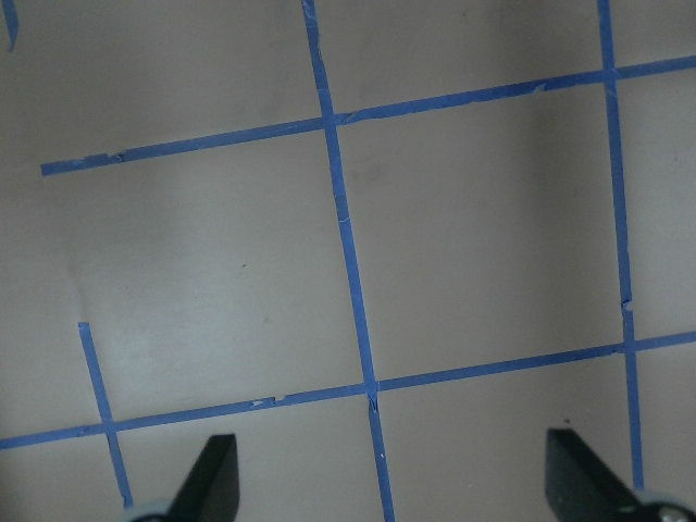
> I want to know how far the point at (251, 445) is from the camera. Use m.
0.474 metres.
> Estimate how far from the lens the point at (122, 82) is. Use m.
0.420 metres.
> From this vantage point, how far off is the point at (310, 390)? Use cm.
46.6 centimetres.
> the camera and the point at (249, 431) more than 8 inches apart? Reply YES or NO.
YES.
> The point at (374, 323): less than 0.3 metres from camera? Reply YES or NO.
NO.
